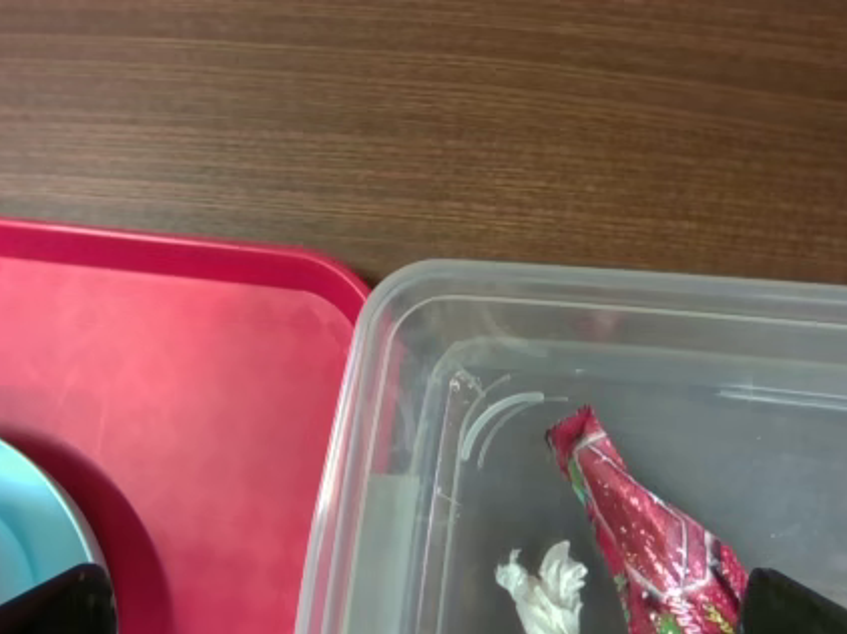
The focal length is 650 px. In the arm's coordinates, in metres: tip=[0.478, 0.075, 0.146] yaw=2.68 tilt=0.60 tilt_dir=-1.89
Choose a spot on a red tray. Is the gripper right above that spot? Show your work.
Red tray: pixel (135, 350)
Spot straight below the gripper: (468, 520)
Error right in the image ~ -0.138 m
Error up in the image ~ 0.067 m
Image right, in the arm's axes = (cos(yaw), sin(yaw)) = (cos(2.68), sin(2.68)) = (-0.895, 0.445)
Image up, in the arm's axes = (-sin(yaw), cos(yaw)) = (-0.445, -0.895)
Move = error right * image right + error up * image up = -0.138 * (-0.895, 0.445) + 0.067 * (-0.445, -0.895) = (0.094, -0.121) m
Goal = tip + move = (0.478, 0.075) + (0.094, -0.121) = (0.572, -0.046) m
Distance to move = sqrt(0.094**2 + (-0.121)**2) = 0.153 m
Lined up (within 0.02 m)? 0.153 >= 0.02, so no
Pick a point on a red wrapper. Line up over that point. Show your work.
Red wrapper: pixel (679, 572)
Spot straight below the gripper: (468, 520)
Error right in the image ~ 0.070 m
Error up in the image ~ -0.015 m
Image right, in the arm's axes = (cos(yaw), sin(yaw)) = (cos(2.68), sin(2.68)) = (-0.895, 0.445)
Image up, in the arm's axes = (-sin(yaw), cos(yaw)) = (-0.445, -0.895)
Move = error right * image right + error up * image up = 0.070 * (-0.895, 0.445) + (-0.015) * (-0.445, -0.895) = (-0.056, 0.045) m
Goal = tip + move = (0.478, 0.075) + (-0.056, 0.045) = (0.422, 0.120) m
Distance to move = sqrt((-0.056)**2 + 0.045**2) = 0.072 m
Lined up before the move (within 0.02 m)? 0.072 >= 0.02, so no
